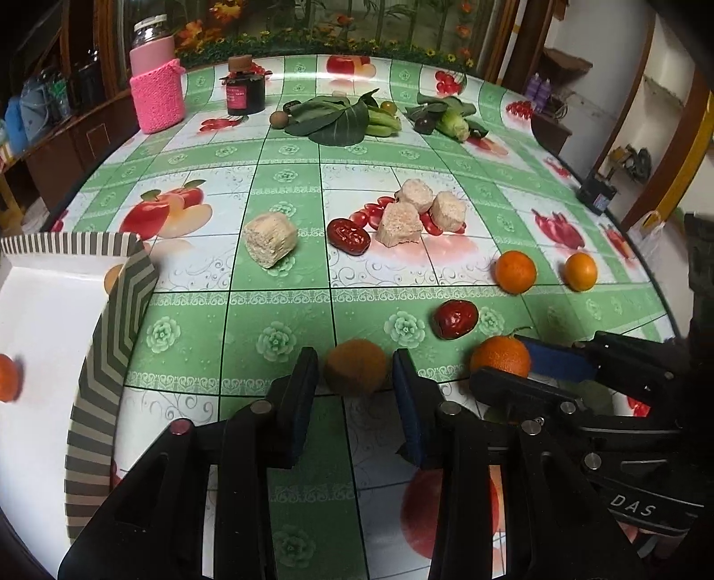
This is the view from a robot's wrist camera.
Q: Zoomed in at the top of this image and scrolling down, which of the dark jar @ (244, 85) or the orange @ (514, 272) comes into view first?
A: the dark jar
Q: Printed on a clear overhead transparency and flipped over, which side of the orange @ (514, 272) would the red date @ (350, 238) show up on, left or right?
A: right
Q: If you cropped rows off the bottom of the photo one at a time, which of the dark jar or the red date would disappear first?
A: the red date
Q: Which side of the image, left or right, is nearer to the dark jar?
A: left
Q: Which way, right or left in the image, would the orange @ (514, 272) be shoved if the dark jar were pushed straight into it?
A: right
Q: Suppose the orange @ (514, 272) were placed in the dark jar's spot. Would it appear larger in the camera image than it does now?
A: no
